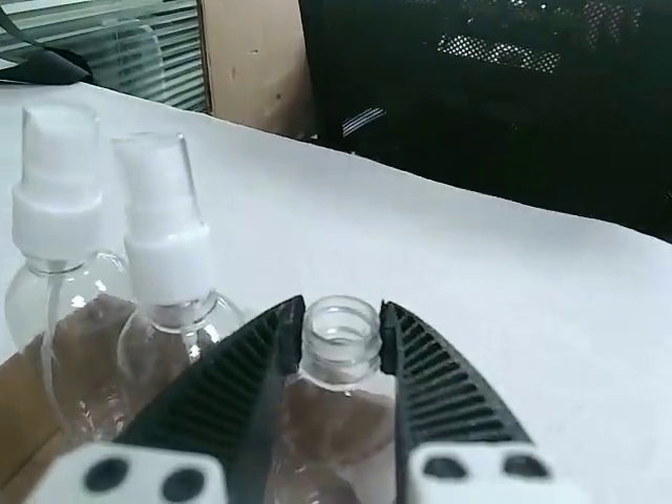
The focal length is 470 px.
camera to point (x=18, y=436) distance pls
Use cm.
19.7 cm.
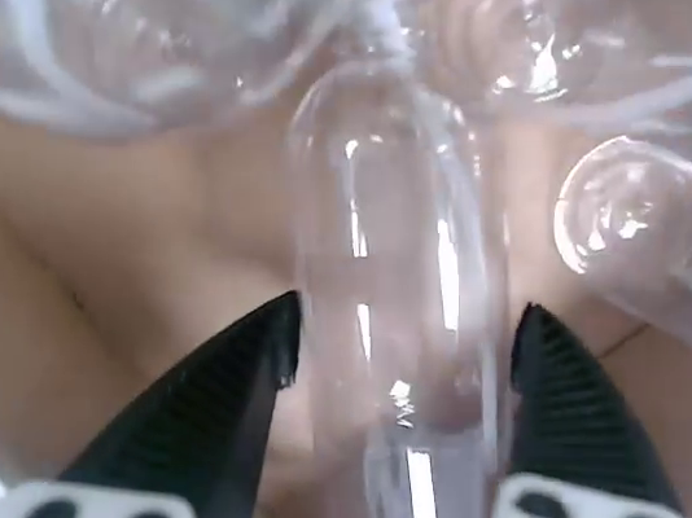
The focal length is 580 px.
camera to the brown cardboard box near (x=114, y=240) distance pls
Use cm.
15.0 cm.
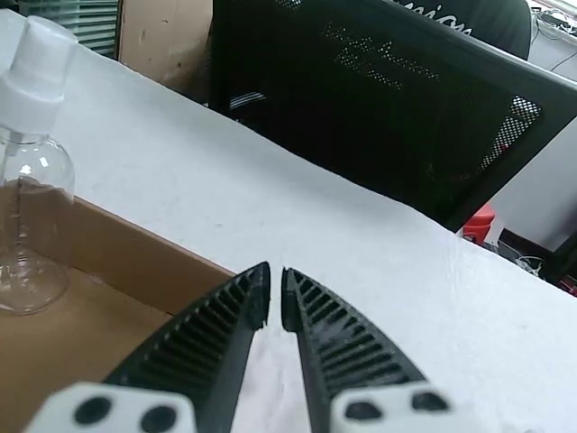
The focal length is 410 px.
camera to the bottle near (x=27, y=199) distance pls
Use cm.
18.0 cm.
